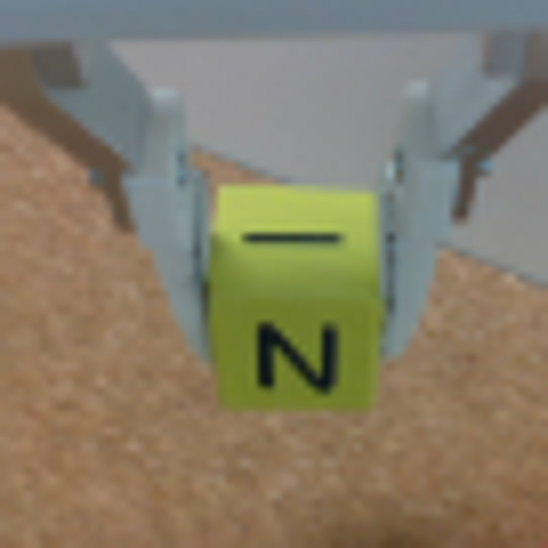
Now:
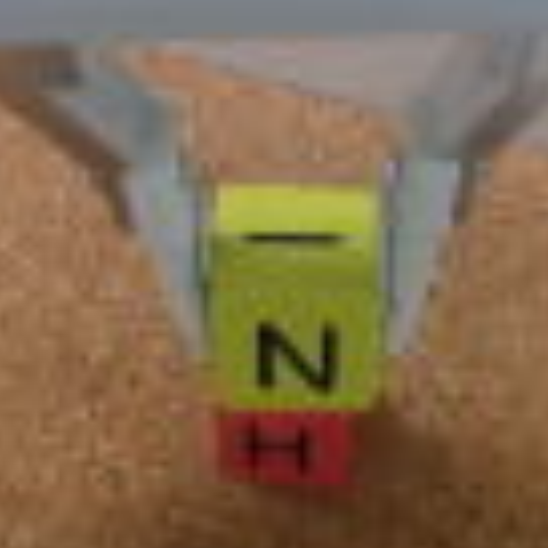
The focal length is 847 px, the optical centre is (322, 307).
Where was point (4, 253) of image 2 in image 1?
[272, 438]
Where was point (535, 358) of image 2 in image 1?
out of view
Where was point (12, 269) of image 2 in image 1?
[282, 457]
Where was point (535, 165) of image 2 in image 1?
out of view
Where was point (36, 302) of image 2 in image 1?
[308, 496]
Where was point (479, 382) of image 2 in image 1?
out of view
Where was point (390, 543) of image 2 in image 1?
out of view
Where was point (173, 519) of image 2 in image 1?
out of view
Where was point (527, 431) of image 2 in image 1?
out of view
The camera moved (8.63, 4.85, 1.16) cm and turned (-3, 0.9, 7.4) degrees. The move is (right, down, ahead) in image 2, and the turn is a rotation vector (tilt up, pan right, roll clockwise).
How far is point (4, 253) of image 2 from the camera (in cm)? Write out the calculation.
Match in image 1: (272, 438)
Lens distortion: small
Without the rotation = (272, 438) rotated by (3, -0.9, -7.4) degrees = (273, 399)
Shift in x = 273 - 4 = 269 px
Pixels from centre = 273 - 322 = -49 px
Depth = (focal length * move right - pixels from centre * move ahead) / shift = (847 * 8.63 - (-49) * 1.16) / 269 = (7309.61 - (-56.84)) / 269 = 7366.45 / 269 = 27.4 cm
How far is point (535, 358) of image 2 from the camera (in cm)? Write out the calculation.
Match in image 1: out of view, so can't triangulate
Depth by eye ~ 26.2 cm
